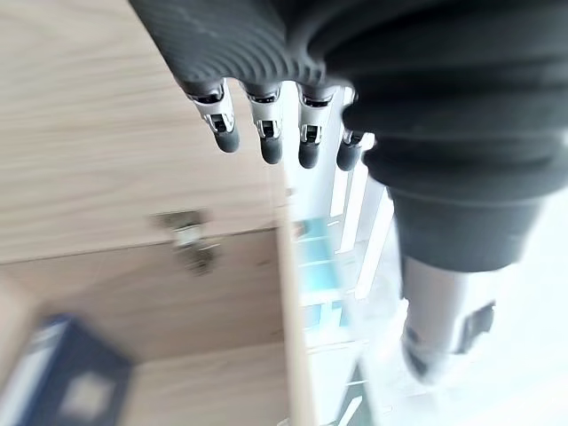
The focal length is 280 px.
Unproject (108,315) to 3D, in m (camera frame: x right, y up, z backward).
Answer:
(-0.251, -0.119, -0.381)

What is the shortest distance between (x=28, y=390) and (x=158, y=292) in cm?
17.4

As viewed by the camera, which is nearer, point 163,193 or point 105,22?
point 105,22

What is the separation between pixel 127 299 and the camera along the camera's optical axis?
0.360 meters

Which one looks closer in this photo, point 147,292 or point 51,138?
point 51,138

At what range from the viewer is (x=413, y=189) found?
60mm

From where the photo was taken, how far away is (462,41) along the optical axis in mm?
40

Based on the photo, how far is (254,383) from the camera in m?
0.472

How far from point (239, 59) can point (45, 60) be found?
246 mm

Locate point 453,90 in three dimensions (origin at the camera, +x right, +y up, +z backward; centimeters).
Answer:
(2.7, 2.3, -4.6)

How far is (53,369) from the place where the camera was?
34.4 cm

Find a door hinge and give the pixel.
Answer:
[189,237]

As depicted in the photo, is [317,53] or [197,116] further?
[197,116]

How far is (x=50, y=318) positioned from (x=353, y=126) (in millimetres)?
477

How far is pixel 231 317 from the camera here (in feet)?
1.370

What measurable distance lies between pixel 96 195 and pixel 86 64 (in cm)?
11.3

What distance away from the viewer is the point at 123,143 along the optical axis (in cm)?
24.5

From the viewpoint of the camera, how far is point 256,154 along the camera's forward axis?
260 mm
